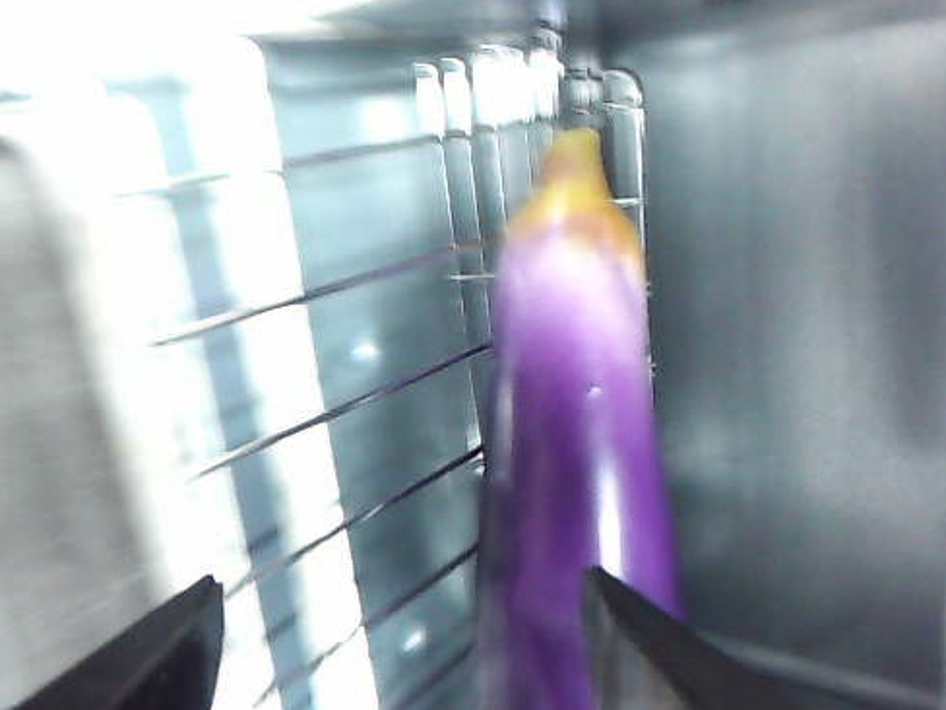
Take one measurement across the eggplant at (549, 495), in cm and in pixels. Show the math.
Actual size: about 3.7 cm
Edges: (486, 494), (664, 497)
Apparent size = sqrt((664 - 486)^2 + (497 - 494)^2) = 178 px
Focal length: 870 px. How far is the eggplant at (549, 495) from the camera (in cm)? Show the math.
Depth = focal length * actual size / apparent size = 870 * 3.7 / 178 = 18.1 cm
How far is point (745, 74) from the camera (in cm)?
26.4
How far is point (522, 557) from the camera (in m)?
0.18
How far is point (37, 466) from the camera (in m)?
0.20
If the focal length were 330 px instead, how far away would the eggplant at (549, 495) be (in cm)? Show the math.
Depth = focal length * actual size / apparent size = 330 * 3.7 / 178 = 6.9 cm
